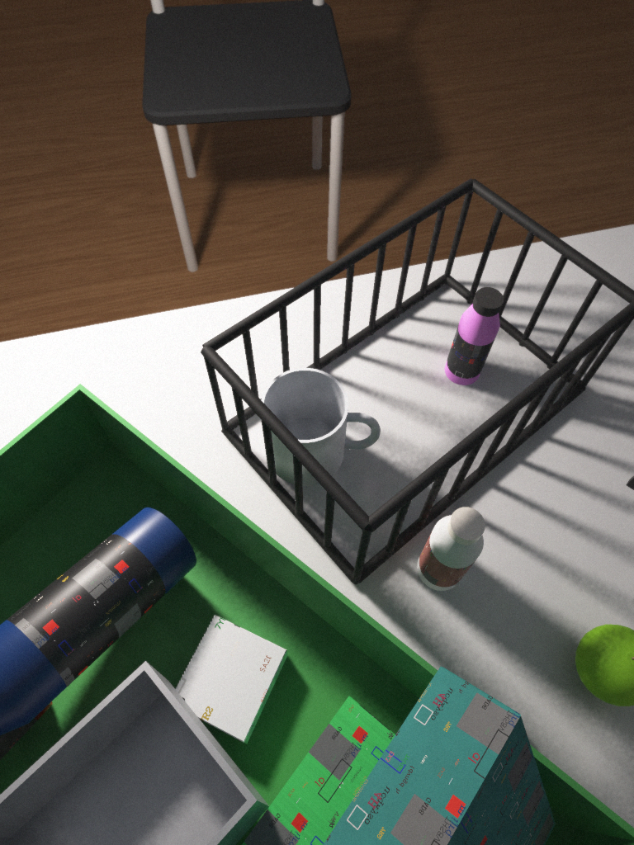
Operator: Do you think the box near (231,677) or the mug near (314,417) is closer to the camera? Answer in a sentence.
Robot: For the box near (231,677) versus the mug near (314,417), closer to the camera is the box.
Operator: is the bottle near (475,337) nearer to camera compared to the spot at pixel (206,703)
Write 1 for yes and 0 for no.
Robot: 0
Operator: Is the spot at pixel (13,606) less than 40cm away from where the picture was taken? Write 1 for yes and 0 for no.
Robot: 0
Operator: Give the depth of the spot at pixel (38,392) relative to the camera. Answer in a sentence.
Robot: The spot at pixel (38,392) is at a depth of 74.7cm.
Operator: How far is the spot at pixel (247,526) from me, looking through this camera? Answer in a sentence.
Robot: The distance from the camera to the spot at pixel (247,526) is 54.5cm.
Operator: Which of the spot at pixel (532,776) or the spot at pixel (124,92) is the shorter distance from the camera? Answer in a sentence.
Robot: Of the spot at pixel (532,776) and the spot at pixel (124,92), nearest the camera position is the spot at pixel (532,776).
Operator: How much distance separates the camera from the spot at pixel (273,791)? Answer in a sentence.
Robot: From where the picture was taken, the spot at pixel (273,791) is about 54.0cm away.
